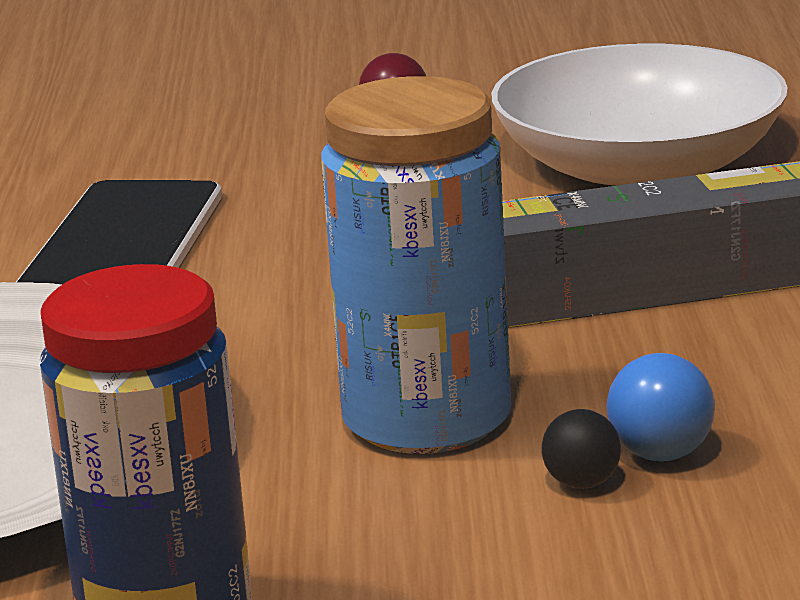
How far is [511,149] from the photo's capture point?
119.9cm

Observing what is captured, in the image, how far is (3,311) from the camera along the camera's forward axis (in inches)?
39.50

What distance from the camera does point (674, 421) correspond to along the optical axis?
0.848 m

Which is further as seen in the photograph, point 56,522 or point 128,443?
point 56,522

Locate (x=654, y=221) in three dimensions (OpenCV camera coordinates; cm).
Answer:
(11.5, -3.5, 98.5)

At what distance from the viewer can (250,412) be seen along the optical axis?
3.058ft

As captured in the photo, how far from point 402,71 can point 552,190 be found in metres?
0.135

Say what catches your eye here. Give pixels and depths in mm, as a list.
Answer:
- ball [581,448]: 838 mm

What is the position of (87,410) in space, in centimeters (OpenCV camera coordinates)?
(-10.3, 3.6, 72.1)

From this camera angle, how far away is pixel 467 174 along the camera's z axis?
84.0 cm

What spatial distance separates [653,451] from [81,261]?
343 millimetres

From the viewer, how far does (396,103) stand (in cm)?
85.7

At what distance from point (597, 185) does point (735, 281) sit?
6.14 inches

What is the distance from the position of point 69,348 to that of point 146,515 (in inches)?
2.50

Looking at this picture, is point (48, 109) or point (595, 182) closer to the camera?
point (595, 182)

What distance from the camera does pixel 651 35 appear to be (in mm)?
1366

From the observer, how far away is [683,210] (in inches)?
38.83
